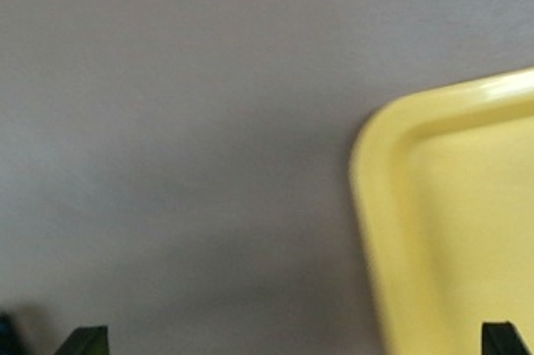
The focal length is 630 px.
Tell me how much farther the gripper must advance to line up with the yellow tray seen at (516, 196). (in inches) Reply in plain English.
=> For the fingertips to be even with the yellow tray seen at (516, 196), the arm must advance 5.8 inches.
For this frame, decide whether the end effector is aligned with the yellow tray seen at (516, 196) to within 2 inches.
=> no
